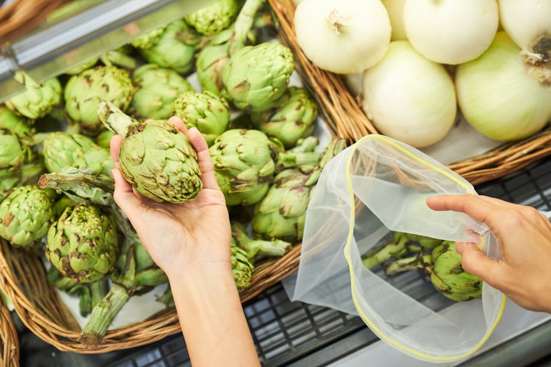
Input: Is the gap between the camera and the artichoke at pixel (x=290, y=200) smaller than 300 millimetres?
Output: No
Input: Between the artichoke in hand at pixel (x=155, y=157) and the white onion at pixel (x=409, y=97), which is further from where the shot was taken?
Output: The white onion
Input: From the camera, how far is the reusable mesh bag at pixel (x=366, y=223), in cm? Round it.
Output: 72 centimetres
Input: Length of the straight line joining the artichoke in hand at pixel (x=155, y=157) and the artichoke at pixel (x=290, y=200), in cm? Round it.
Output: 17 centimetres
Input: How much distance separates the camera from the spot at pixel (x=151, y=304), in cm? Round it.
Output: 74 centimetres
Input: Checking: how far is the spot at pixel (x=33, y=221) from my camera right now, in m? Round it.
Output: 0.68 metres
